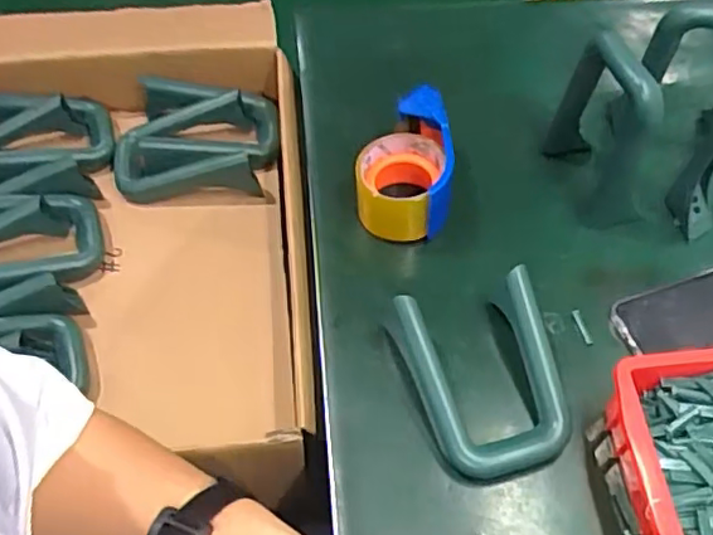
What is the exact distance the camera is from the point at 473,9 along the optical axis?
0.886 meters

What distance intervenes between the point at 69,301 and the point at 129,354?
0.261 ft

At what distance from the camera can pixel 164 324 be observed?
76.7cm

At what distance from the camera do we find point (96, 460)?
0.444 m

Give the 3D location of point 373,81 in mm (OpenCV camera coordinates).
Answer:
(19, -204, 797)

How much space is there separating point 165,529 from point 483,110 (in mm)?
553

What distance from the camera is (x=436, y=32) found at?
2.790ft

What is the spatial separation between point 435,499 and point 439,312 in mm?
175

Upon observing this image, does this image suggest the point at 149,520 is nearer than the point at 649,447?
Yes

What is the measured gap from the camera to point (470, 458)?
1.789 ft

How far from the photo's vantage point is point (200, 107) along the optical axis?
2.893ft

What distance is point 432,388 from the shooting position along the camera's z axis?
1.847 feet

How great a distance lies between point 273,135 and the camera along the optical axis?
84.4 cm

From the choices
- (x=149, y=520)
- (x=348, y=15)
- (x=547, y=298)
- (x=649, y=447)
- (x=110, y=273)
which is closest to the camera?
(x=149, y=520)

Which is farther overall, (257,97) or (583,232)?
(257,97)

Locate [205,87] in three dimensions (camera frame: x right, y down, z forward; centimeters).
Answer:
(-18.1, -21.6, 88.2)

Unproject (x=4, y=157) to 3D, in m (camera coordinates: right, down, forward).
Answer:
(-0.391, -0.121, 0.817)

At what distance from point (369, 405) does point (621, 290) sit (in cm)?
25.6

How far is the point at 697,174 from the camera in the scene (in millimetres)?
674

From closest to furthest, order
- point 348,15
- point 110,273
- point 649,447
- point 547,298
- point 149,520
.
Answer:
point 149,520
point 649,447
point 547,298
point 110,273
point 348,15

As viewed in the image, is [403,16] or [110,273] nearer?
[110,273]

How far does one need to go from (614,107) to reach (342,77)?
0.299m

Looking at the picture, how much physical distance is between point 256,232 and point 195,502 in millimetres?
413
